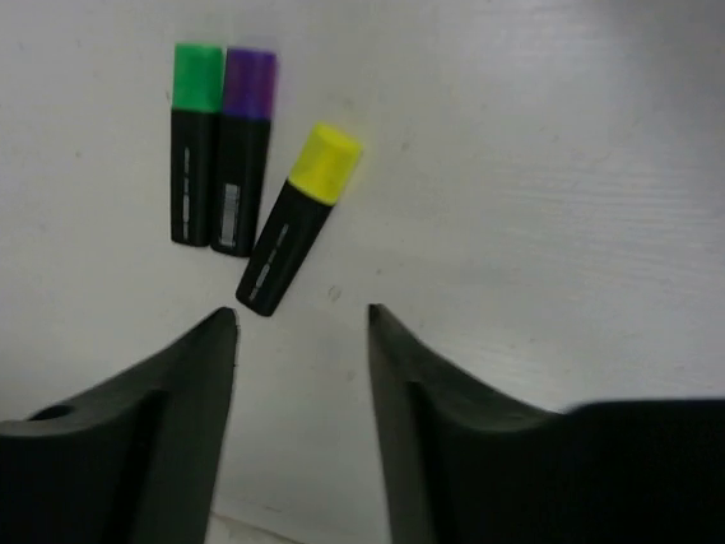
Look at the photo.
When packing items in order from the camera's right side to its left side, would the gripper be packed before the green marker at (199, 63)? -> yes
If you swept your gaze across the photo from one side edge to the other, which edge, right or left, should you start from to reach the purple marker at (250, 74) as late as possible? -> right
